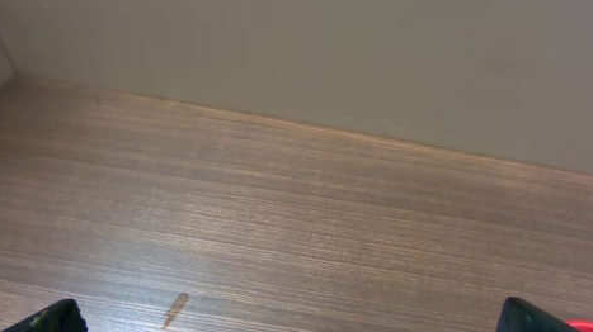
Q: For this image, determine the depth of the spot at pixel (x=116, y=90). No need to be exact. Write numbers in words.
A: fifty-five centimetres
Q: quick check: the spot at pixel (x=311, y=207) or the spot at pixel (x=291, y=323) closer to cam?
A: the spot at pixel (x=291, y=323)
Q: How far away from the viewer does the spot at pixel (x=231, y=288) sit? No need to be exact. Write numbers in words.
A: thirty-six centimetres
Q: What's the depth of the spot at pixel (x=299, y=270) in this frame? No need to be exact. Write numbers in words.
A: thirty-eight centimetres
